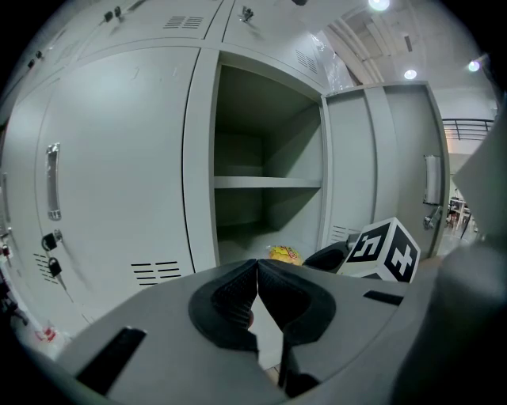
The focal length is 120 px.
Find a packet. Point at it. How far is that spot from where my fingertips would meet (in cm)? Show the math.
Where the fingertips would meet: at (262, 256), depth ≈ 11.0 cm
Packet: at (283, 254), depth ≈ 25.5 cm
Ahead = object depth - fingertip depth = 25.5 - 11.0 = 14.5 cm
Right of the fingertips ≈ 5.9 cm
Down from the fingertips ≈ 6.6 cm
Distance = sqrt(ahead^2 + right^2 + down^2) = sqrt(14.5^2 + 5.9^2 + 6.6^2) = 17.0 cm
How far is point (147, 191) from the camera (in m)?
0.105
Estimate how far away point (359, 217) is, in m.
0.198
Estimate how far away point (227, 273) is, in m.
0.079
